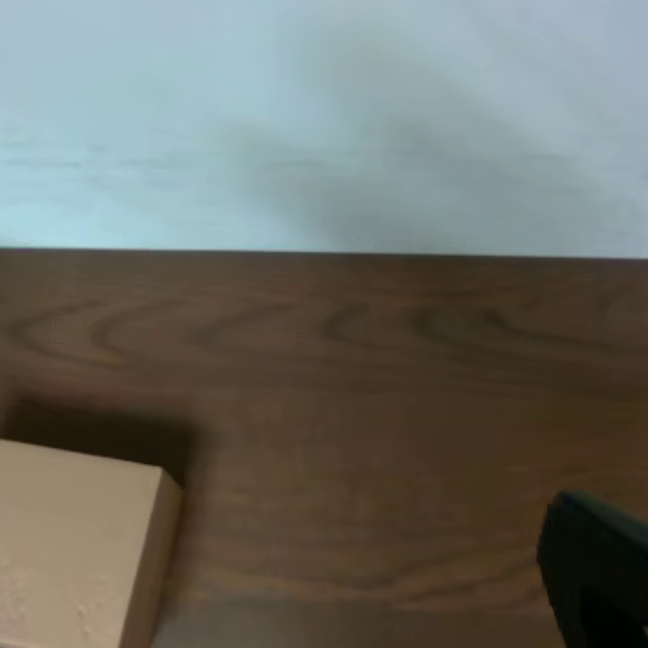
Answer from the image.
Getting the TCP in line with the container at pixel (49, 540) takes 15.6 centimeters left and 25.4 centimeters down.
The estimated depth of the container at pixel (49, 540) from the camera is 42.8 centimeters.
